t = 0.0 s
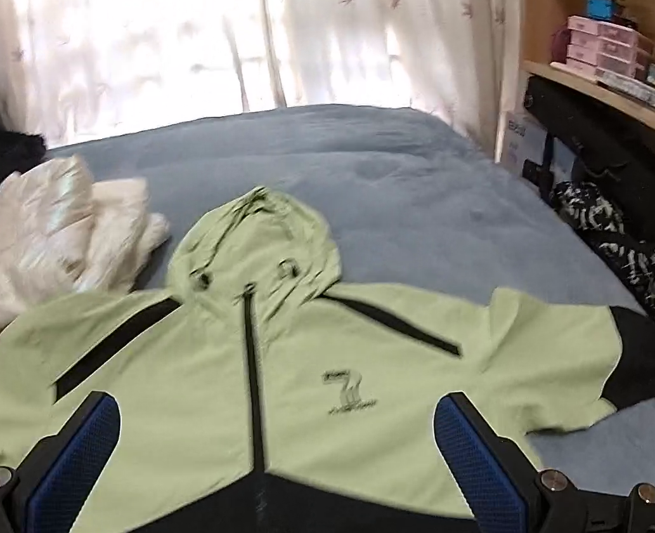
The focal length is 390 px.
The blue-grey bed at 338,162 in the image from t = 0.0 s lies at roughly 0.853 m from the camera.
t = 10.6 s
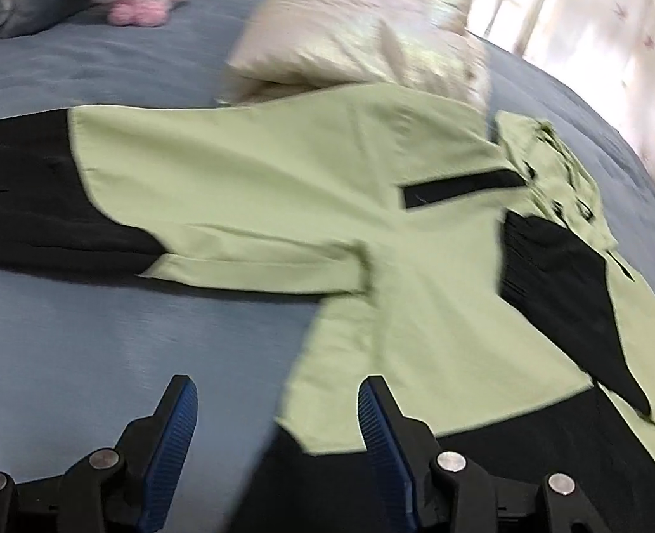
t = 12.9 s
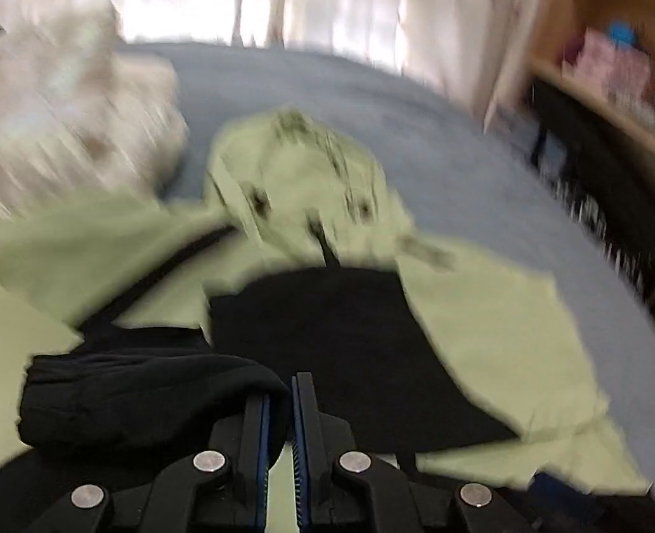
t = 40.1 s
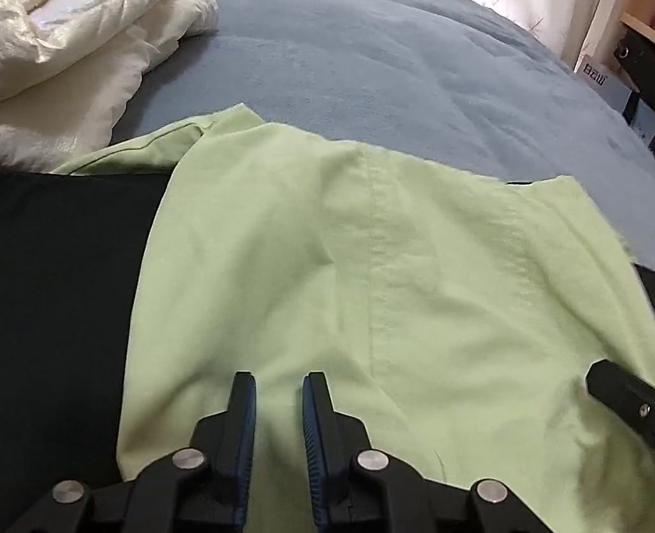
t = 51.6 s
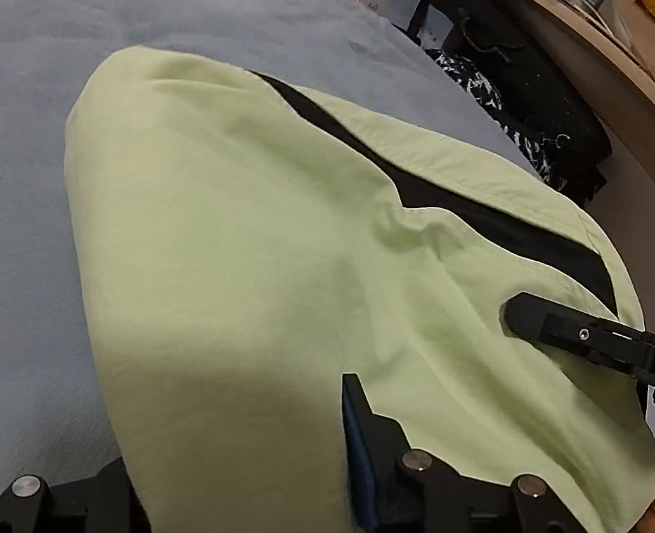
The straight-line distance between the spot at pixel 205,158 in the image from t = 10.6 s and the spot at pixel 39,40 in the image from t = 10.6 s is 0.431 m.
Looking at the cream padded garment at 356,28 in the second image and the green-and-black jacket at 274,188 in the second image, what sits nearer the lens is the green-and-black jacket.
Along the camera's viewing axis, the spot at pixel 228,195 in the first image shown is 0.735 m out.
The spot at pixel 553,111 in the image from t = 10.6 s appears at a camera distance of 0.786 m.
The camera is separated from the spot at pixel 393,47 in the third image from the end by 1.189 m.
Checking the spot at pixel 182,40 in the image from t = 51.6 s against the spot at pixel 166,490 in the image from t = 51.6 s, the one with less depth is the spot at pixel 166,490 in the image from t = 51.6 s.
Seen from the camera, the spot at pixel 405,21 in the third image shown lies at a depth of 1.145 m.
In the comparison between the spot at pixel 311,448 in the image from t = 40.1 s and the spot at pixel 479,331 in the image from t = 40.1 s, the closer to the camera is the spot at pixel 311,448 in the image from t = 40.1 s.
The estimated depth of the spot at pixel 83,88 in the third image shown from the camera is 0.249 m.
